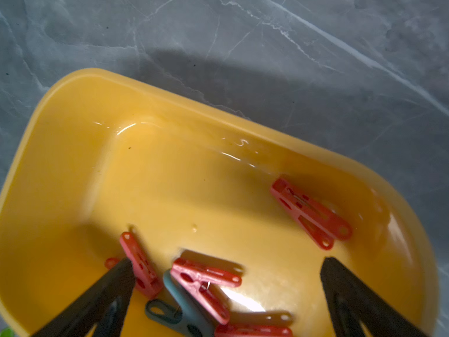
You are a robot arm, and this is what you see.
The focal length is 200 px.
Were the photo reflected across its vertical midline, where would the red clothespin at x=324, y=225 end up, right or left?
Left

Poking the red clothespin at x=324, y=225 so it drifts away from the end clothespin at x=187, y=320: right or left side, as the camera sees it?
Left

